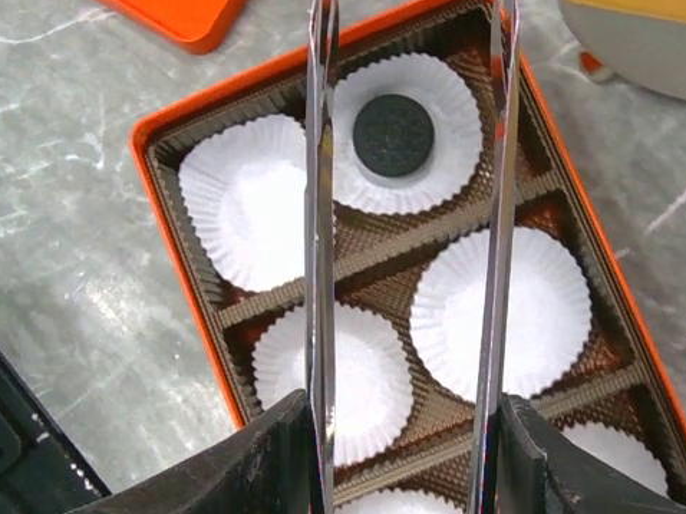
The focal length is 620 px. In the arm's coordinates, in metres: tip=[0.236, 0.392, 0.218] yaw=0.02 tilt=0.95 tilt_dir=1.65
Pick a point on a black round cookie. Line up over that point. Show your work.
Black round cookie: at (392, 125)
Spot straight below the gripper: (450, 389)
Gap right in the picture ≈ -0.032 m
Gap up in the picture ≈ 0.147 m
Picture right, in the arm's axes = (cos(yaw), sin(yaw)) = (cos(0.02), sin(0.02)) = (1.000, 0.020)
Picture up, in the arm's axes = (-sin(yaw), cos(yaw)) = (-0.020, 1.000)
Move = gap right * picture right + gap up * picture up = -0.032 * (1.000, 0.020) + 0.147 * (-0.020, 1.000) = (-0.035, 0.146) m
Target = tip + move = (0.236, 0.392) + (-0.035, 0.146) = (0.201, 0.538) m
Distance to move = sqrt((-0.035)^2 + 0.146^2) = 0.150 m
Already lined up (within 0.02 m)? 0.150 >= 0.02, so no
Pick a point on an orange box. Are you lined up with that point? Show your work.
Orange box: at (168, 129)
Spot straight below the gripper: (450, 389)
Gap right in the picture ≈ -0.144 m
Gap up in the picture ≈ 0.134 m
Picture right, in the arm's axes = (cos(yaw), sin(yaw)) = (cos(0.02), sin(0.02)) = (1.000, 0.020)
Picture up, in the arm's axes = (-sin(yaw), cos(yaw)) = (-0.020, 1.000)
Move = gap right * picture right + gap up * picture up = -0.144 * (1.000, 0.020) + 0.134 * (-0.020, 1.000) = (-0.147, 0.131) m
Target = tip + move = (0.236, 0.392) + (-0.147, 0.131) = (0.089, 0.523) m
Distance to move = sqrt((-0.147)^2 + 0.131^2) = 0.197 m
Lined up (within 0.02 m)? 0.197 >= 0.02, so no
